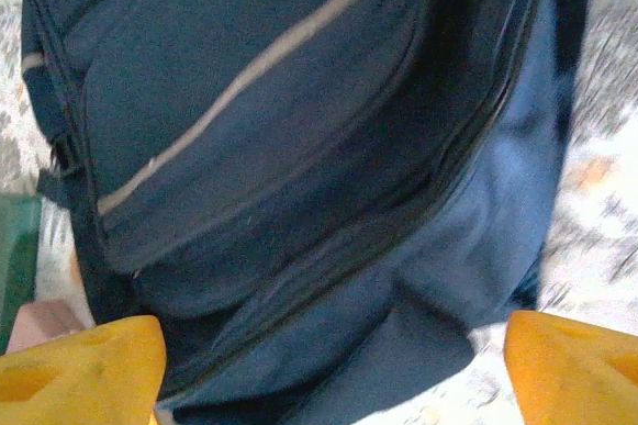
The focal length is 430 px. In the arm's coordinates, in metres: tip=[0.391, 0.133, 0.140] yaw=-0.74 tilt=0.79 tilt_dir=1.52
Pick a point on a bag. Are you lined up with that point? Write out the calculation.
Bag: at (302, 111)
Spot straight below the gripper: (439, 294)
Offset right in the image ≈ -0.050 m
Offset up in the image ≈ 0.073 m
Image right, in the arm's axes = (cos(yaw), sin(yaw)) = (cos(-0.74), sin(-0.74)) = (0.738, -0.674)
Image up, in the arm's axes = (-sin(yaw), cos(yaw)) = (0.674, 0.738)
Move = offset right × image right + offset up × image up = -0.050 × (0.738, -0.674) + 0.073 × (0.674, 0.738) = (0.012, 0.088) m
Goal = tip + move = (0.391, 0.133) + (0.012, 0.088) = (0.403, 0.221) m
Length of the move = √(0.012² + 0.088²) = 0.089 m
Lined up (within 0.02 m)? 0.089 ≥ 0.02, so no
